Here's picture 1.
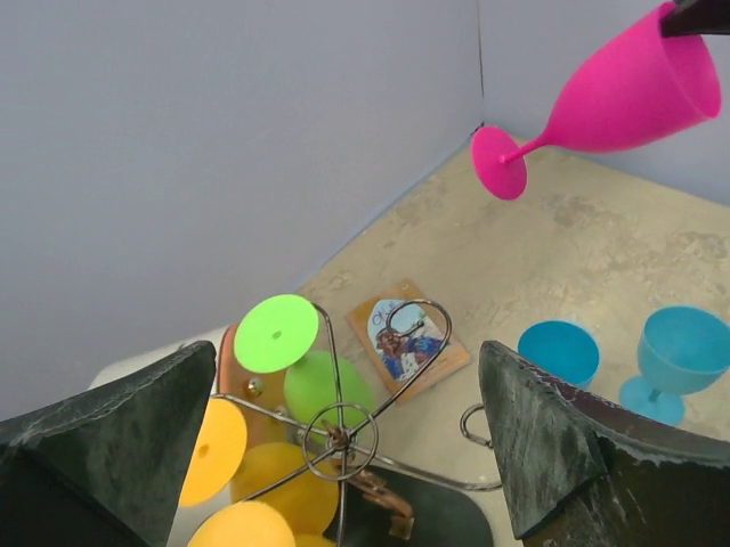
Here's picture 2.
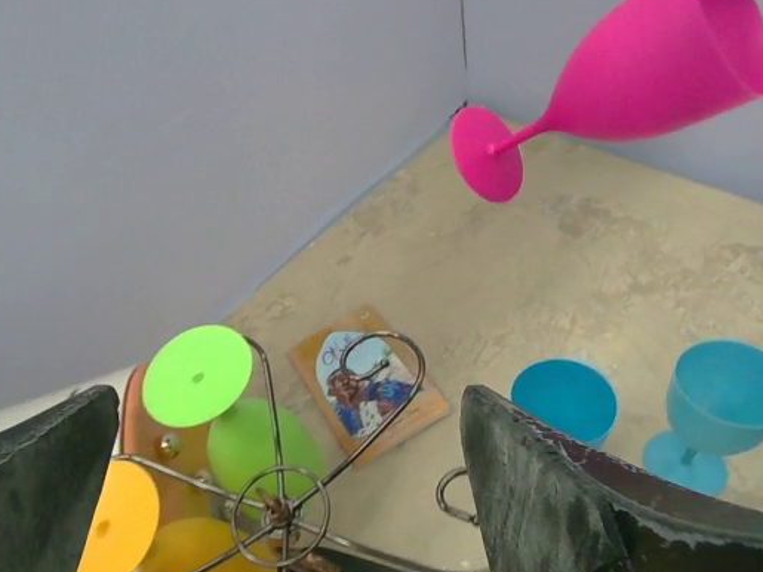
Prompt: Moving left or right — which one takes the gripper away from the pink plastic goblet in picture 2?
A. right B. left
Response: B

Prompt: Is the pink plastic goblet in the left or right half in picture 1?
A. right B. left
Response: A

